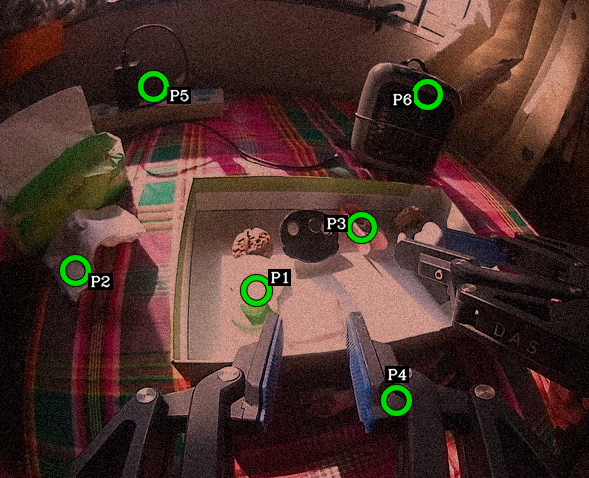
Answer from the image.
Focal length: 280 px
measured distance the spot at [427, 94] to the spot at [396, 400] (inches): 11.8
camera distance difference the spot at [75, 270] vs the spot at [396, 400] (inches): 3.6
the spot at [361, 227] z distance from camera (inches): 8.9
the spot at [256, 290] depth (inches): 5.8
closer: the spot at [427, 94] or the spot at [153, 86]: spot at [427, 94]
